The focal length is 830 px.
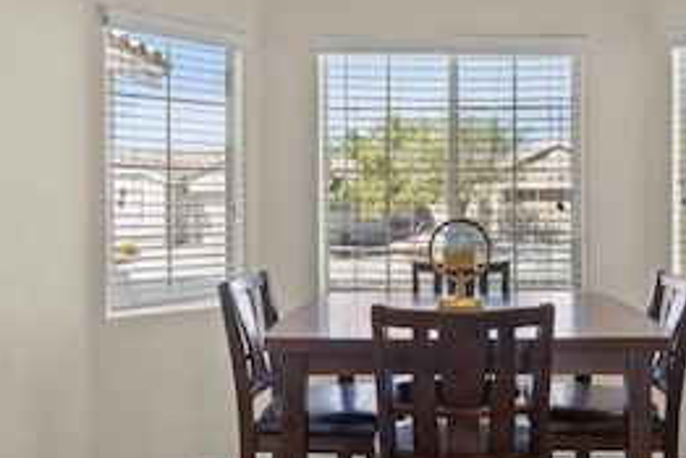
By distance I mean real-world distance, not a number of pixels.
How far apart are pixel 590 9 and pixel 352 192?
4.49 feet

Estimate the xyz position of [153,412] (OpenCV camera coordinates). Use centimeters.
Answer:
(-76, 76, 359)

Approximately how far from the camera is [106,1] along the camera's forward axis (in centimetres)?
346

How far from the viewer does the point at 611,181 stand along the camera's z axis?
3.66m

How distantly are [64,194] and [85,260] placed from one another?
0.95 ft

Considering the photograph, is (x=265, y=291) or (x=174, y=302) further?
(x=174, y=302)

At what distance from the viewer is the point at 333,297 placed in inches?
128

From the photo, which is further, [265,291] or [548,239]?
[548,239]

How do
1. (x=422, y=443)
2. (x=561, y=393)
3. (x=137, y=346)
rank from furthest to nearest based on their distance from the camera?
1. (x=137, y=346)
2. (x=561, y=393)
3. (x=422, y=443)

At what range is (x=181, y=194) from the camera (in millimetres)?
3711

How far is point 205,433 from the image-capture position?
3715 millimetres

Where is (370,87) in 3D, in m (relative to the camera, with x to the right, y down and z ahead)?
(0.14, -0.65, 3.81)

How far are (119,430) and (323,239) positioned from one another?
1.16 m

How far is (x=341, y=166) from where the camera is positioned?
3.84m

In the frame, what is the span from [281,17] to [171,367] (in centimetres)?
161

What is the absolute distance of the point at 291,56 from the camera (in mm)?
3818

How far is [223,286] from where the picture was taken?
2.54 m

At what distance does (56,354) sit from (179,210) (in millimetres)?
799

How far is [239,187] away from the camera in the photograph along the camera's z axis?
12.5 ft

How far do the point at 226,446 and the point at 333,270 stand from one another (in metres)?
0.90

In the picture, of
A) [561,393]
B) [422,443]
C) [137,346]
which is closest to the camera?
[422,443]

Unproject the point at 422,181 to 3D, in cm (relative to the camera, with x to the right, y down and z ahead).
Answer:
(38, -22, 381)
